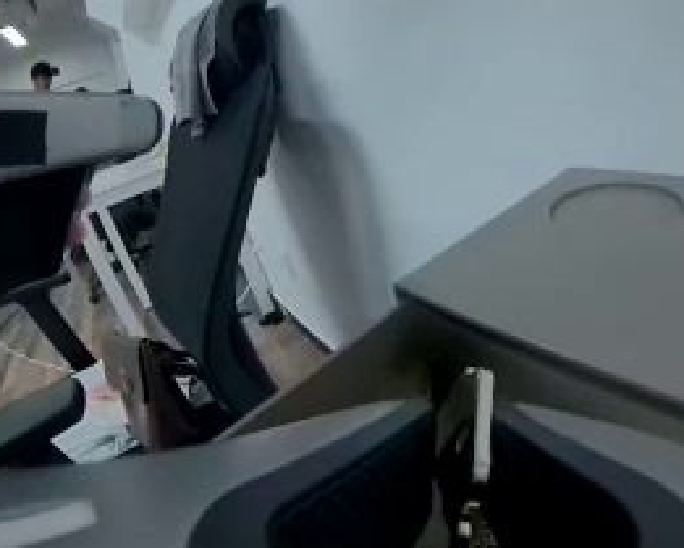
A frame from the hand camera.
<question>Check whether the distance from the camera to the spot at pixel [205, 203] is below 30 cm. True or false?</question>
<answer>false</answer>
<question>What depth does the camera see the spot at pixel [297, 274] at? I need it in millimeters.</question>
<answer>1278</answer>
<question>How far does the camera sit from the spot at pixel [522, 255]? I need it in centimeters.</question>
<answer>19.5</answer>
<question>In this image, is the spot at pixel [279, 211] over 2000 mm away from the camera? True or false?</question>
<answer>false</answer>
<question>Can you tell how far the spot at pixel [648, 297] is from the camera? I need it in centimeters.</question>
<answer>13.2</answer>
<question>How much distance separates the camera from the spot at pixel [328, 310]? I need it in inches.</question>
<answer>45.3</answer>
